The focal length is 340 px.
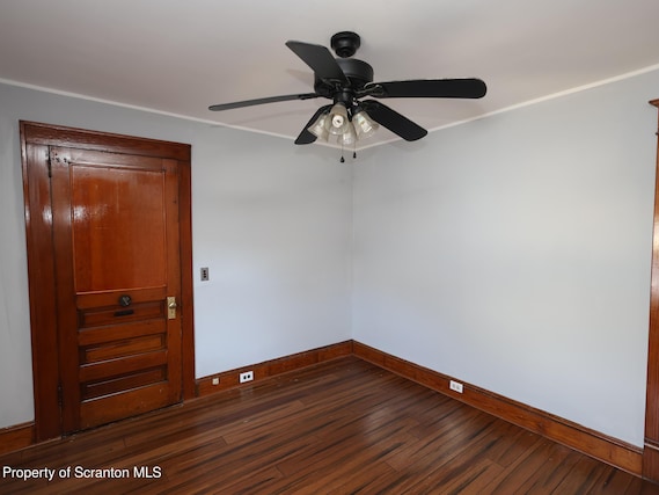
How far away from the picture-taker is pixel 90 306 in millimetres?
2499

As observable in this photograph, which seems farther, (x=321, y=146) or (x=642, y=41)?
(x=321, y=146)

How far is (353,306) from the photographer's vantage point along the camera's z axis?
13.3ft

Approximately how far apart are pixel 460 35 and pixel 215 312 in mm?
2706

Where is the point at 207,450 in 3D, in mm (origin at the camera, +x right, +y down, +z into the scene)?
(-825, 1377, 2307)

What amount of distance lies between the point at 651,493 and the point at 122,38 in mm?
3744

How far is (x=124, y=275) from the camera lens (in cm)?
262

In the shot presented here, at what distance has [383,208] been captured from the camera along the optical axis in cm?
361

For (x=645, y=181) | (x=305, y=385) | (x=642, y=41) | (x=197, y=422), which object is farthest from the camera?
(x=305, y=385)

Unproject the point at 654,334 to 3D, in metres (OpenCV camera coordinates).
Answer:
(1.89, 0.51, 2.00)

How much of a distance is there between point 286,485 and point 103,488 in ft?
3.47

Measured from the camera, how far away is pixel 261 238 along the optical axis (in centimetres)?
330

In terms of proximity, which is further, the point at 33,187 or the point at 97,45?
the point at 33,187

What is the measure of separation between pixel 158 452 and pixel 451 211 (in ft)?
9.45

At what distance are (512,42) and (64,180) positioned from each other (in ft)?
9.50

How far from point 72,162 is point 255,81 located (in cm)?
144

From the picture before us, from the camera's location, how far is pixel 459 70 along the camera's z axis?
2.01 meters

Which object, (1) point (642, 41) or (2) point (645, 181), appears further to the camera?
(2) point (645, 181)

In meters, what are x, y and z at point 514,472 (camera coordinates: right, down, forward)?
(1.15, 1.39, 2.12)

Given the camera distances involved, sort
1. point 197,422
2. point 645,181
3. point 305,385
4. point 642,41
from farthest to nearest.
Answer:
point 305,385 → point 197,422 → point 645,181 → point 642,41

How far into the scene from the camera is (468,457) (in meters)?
2.26

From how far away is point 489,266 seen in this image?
9.04 feet

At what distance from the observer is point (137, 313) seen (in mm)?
2704
